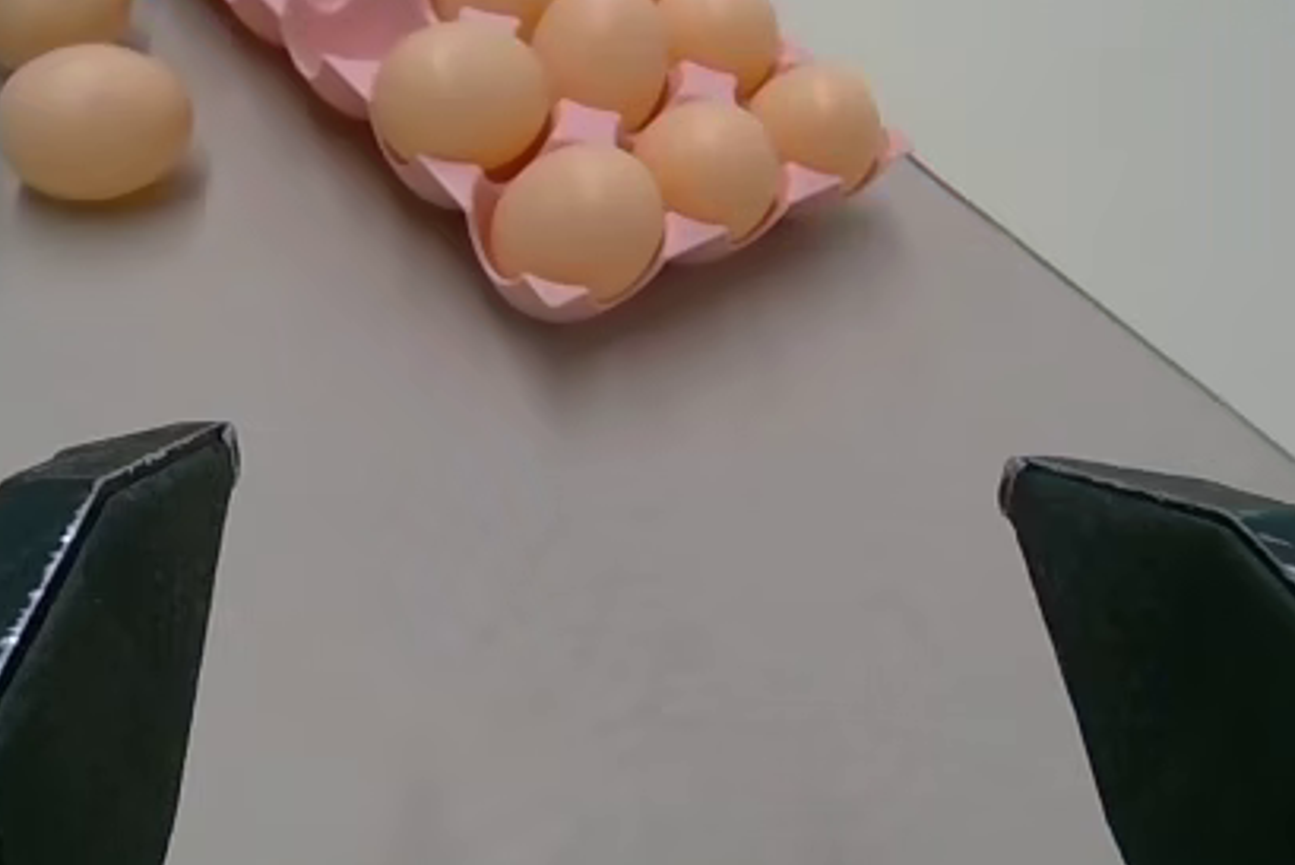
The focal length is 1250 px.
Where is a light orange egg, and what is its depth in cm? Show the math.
Position in the image: (457, 93)
Endpoints: (373, 82), (549, 103)
Span in pixels = √((549 - 373)² + (103 - 82)²) = 177 px
Physical span ≈ 4.4 cm
Distance from the camera = focal length × physical span / span in pixels = 1250 × 4.4 / 177 = 31.1 cm
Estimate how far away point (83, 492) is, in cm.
7.4
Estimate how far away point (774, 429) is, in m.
0.300
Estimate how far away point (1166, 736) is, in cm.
8.0
